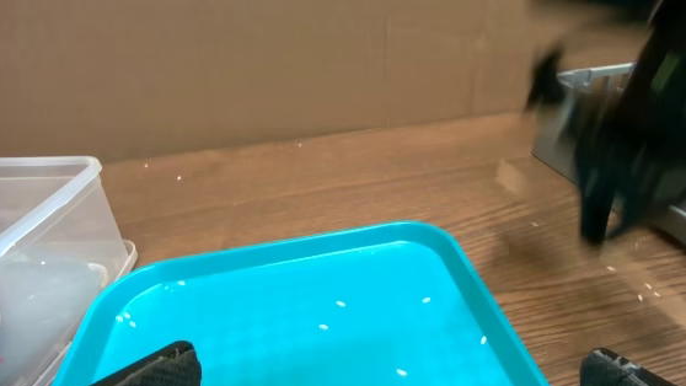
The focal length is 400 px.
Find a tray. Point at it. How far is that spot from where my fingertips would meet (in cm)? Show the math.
Where the fingertips would meet: pixel (387, 363), depth ≈ 9.5 cm
Tray: pixel (346, 326), depth ≈ 30.2 cm
Ahead = object depth − fingertip depth = 30.2 − 9.5 = 20.7 cm
Right of the fingertips ≈ -3.4 cm
Down from the fingertips ≈ 4.5 cm
Total distance = √(ahead² + right² + down²) = √(20.7² + (-3.4)² + 4.5²) = 21.5 cm
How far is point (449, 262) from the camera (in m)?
0.353
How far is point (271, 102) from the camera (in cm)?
55.7
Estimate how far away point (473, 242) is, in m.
0.383
